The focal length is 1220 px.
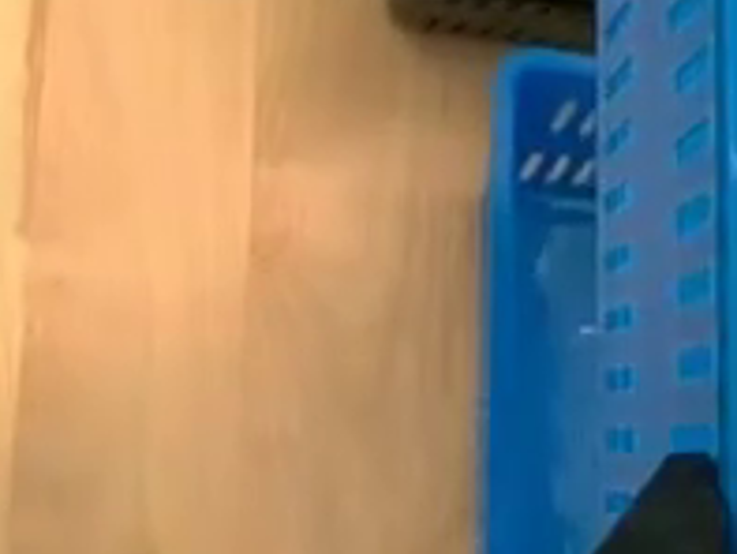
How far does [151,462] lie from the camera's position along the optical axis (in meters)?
0.276

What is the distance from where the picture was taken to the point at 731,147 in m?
0.098

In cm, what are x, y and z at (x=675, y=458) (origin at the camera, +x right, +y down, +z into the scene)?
(2.6, 1.5, 9.9)

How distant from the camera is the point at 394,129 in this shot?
0.994 feet

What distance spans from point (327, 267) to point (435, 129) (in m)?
0.045

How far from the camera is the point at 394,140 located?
303mm

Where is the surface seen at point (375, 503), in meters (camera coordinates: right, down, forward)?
(0.003, 0.052, 0.283)

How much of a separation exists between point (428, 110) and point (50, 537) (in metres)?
0.130

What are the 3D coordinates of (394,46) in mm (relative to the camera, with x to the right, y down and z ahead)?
(8, -57, 308)

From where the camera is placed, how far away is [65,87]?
29.0 cm

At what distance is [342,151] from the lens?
29.9 cm

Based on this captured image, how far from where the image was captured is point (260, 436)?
0.924 feet

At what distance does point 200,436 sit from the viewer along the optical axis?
279 millimetres

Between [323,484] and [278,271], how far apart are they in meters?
0.050

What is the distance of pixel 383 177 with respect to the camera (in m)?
0.300

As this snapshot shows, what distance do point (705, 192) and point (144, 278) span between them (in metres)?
0.198
